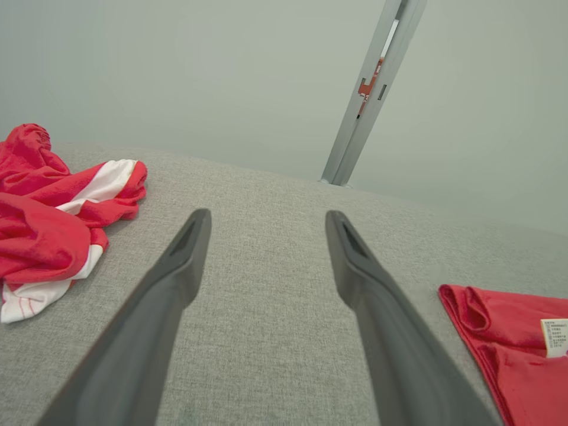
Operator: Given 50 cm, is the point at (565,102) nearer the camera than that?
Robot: No.
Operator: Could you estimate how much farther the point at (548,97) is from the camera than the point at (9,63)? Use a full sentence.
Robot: In this image, the point at (548,97) is behind the point at (9,63) by roughly 13.0 cm.
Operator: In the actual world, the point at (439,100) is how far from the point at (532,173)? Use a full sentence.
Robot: The distance of the point at (439,100) from the point at (532,173) is about 36.0 cm.
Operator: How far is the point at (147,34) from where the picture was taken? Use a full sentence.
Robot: The distance between the lens and the point at (147,34) is 55.9 cm.
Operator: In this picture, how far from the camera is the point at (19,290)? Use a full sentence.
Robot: The point at (19,290) appears at a camera distance of 17.2 cm.
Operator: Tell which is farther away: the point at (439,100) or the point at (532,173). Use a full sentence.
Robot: From the camera's viewpoint, the farther of the point at (439,100) and the point at (532,173) is the point at (532,173).
